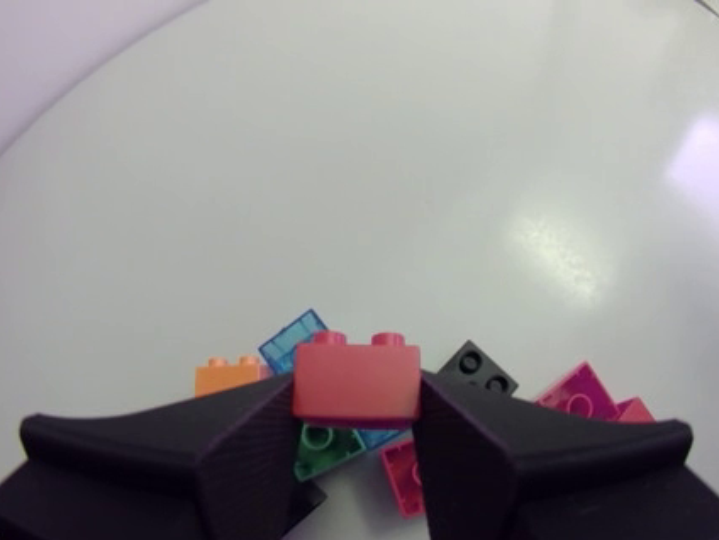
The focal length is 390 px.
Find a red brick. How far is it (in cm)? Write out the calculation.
Position in the image: (358, 377)
Endpoints: (354, 426), (357, 343)
Size in pixels = √((357 - 354)² + (426 - 343)²) = 83 px
Physical size ≈ 2.1 cm
Depth = focal length × physical size / size in pixels = 390 × 2.1 / 83 = 9.9 cm
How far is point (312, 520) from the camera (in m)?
0.153
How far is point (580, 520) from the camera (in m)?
0.037
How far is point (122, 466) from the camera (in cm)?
3.9
